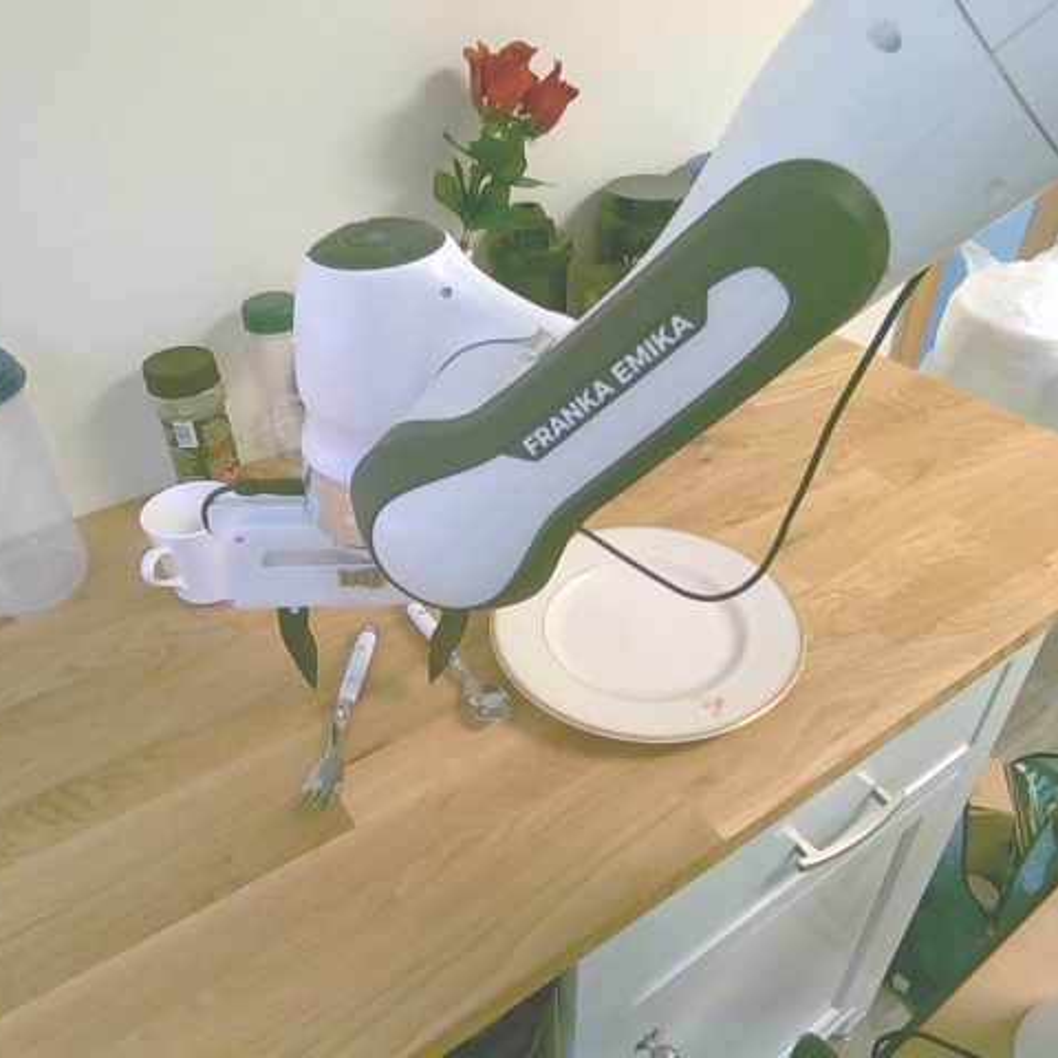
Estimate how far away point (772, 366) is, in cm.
31.1
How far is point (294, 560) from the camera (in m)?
0.553
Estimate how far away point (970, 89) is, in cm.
27.4
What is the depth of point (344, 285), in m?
0.416
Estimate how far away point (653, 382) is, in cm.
32.0
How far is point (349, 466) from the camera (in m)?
0.480
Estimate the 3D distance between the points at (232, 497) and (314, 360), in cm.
13.0
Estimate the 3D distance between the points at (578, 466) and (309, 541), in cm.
25.3
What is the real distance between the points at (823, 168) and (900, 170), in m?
0.026
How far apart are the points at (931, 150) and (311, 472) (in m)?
0.345
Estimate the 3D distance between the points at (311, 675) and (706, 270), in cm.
45.1
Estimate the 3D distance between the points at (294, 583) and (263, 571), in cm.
2.1
